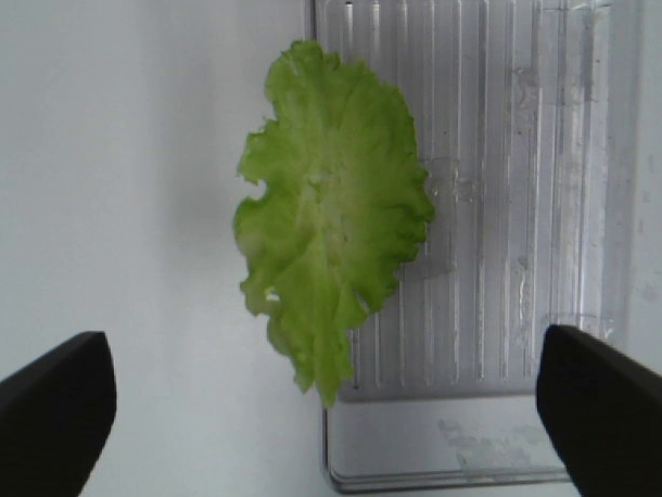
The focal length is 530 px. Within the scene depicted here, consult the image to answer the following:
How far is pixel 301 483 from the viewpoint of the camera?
24.5 cm

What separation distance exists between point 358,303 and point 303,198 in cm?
7.7

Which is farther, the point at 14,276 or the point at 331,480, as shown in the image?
the point at 331,480

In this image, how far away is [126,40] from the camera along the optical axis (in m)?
0.207

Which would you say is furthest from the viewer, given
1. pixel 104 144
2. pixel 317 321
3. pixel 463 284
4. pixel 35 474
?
pixel 463 284

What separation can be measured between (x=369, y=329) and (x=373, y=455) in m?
0.058

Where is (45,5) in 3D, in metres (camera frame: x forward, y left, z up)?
(0.203, 0.110, 0.093)

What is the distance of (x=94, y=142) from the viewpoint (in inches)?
8.39

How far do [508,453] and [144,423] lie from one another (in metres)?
0.149

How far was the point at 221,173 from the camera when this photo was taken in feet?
0.718

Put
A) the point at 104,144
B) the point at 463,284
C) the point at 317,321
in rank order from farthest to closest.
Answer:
the point at 463,284
the point at 104,144
the point at 317,321

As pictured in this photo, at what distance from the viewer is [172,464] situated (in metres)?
0.239

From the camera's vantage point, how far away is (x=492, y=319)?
23.8 centimetres

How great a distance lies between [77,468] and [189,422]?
0.135 meters

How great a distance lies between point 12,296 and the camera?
0.221 meters

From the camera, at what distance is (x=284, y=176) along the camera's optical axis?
146mm

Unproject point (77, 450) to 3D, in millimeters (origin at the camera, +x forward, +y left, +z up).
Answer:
(105, 49, -39)

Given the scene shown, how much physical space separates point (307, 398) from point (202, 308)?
0.199 ft

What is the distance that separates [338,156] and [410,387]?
0.382ft

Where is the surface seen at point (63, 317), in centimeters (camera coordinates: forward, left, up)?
(22.4, 11.1, -2.8)

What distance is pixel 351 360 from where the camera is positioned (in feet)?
0.755

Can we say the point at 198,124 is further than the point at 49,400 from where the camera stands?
Yes
